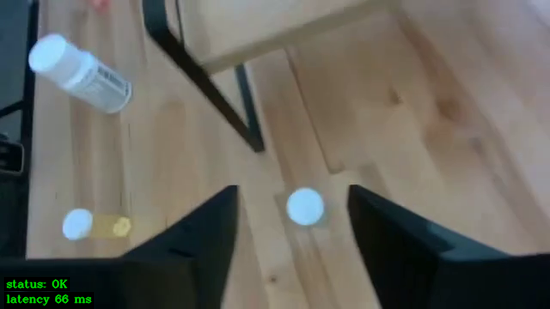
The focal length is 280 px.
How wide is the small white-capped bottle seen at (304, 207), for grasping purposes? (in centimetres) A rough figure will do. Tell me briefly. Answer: The estimated width of the small white-capped bottle seen at (304, 207) is 3 centimetres.
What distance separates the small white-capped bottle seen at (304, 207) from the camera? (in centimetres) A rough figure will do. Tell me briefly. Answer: The camera sees the small white-capped bottle seen at (304, 207) at a depth of 20 centimetres.
